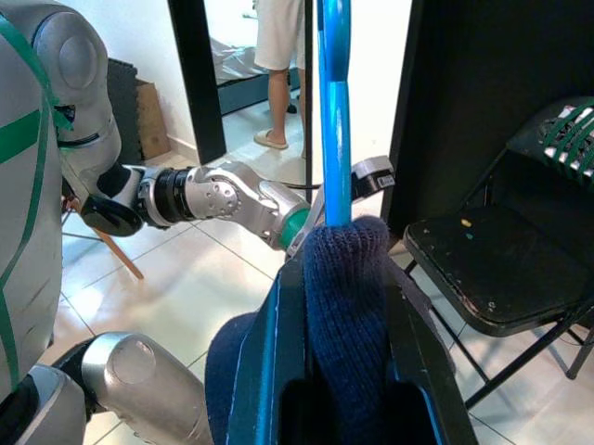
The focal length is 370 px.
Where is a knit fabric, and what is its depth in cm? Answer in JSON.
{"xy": [345, 257], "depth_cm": 7.0}
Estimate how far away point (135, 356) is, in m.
0.40
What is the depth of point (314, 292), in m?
0.07
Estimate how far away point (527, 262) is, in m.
0.87
